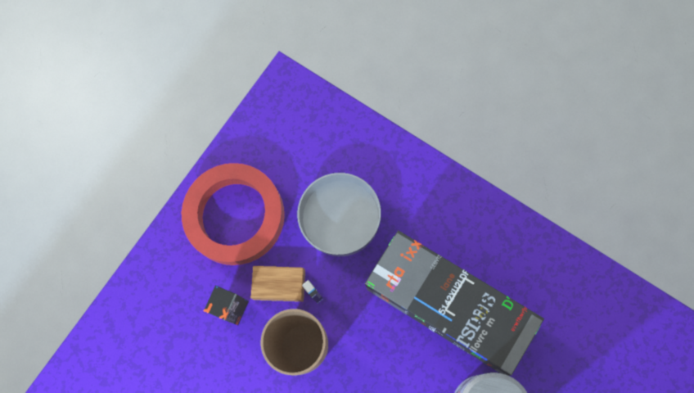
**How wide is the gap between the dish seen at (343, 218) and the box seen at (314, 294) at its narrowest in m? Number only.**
0.037

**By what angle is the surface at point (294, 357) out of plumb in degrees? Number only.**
90

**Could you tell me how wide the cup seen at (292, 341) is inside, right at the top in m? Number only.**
0.059

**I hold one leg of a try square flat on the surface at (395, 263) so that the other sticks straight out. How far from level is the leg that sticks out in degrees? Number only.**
90

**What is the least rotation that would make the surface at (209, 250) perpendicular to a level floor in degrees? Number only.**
90

